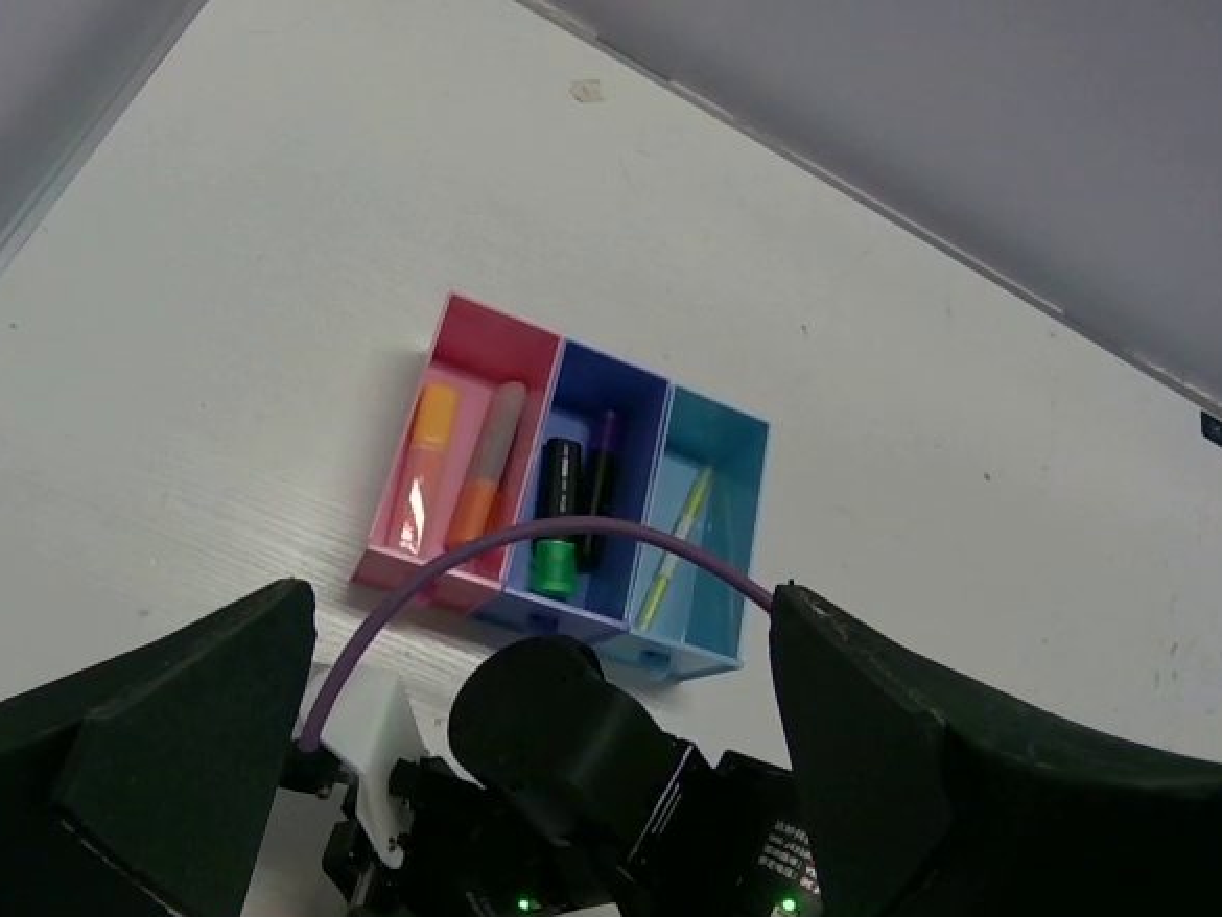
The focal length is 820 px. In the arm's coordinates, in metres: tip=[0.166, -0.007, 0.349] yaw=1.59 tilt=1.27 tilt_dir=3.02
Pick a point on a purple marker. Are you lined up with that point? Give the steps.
Purple marker: pixel (604, 464)
Spot straight below the gripper: (356, 714)
Error right in the image ≈ 0.161 m
Error up in the image ≈ 0.177 m
Image right, in the arm's axes = (cos(yaw), sin(yaw)) = (cos(1.59), sin(1.59)) = (-0.019, 1.000)
Image up, in the arm's axes = (-sin(yaw), cos(yaw)) = (-1.000, -0.019)
Move = error right * image right + error up * image up = 0.161 * (-0.019, 1.000) + 0.177 * (-1.000, -0.019) = (-0.180, 0.158) m
Goal = tip + move = (0.166, -0.007) + (-0.180, 0.158) = (-0.014, 0.151) m
Distance to move = sqrt((-0.180)^2 + 0.158^2) = 0.240 m
Lined up (within 0.02 m)? 0.240 >= 0.02, so no
